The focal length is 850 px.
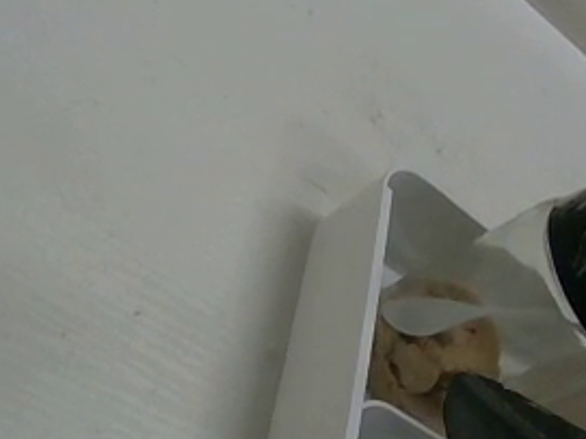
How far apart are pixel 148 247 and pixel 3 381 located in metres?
0.073

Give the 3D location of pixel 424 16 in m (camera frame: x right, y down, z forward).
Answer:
(0.072, -0.111, 0.485)

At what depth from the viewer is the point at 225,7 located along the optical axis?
1.212ft

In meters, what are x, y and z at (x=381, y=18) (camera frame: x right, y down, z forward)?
(0.045, -0.103, 0.453)

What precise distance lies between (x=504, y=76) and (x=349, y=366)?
0.305 meters

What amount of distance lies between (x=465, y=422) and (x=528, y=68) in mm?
442

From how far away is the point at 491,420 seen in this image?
0.123 meters

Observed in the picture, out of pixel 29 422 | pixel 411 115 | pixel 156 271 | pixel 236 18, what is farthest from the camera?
pixel 411 115

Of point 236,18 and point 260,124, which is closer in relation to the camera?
point 260,124

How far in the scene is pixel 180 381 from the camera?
26.4 centimetres

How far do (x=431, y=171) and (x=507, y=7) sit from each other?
0.196 meters

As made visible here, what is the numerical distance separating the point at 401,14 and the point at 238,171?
0.607 ft

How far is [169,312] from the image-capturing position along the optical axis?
0.897 ft

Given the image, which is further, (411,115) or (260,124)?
(411,115)

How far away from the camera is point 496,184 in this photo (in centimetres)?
45.0

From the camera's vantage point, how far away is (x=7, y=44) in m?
0.283

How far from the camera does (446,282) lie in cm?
30.8

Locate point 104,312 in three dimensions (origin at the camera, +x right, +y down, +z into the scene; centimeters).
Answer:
(-5.9, 2.9, 25.7)

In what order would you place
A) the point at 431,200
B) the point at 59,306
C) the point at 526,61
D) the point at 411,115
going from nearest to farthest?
the point at 59,306, the point at 431,200, the point at 411,115, the point at 526,61

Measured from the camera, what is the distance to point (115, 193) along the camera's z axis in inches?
11.12

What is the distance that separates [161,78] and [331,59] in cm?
10.8

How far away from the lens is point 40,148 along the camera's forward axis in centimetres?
27.1
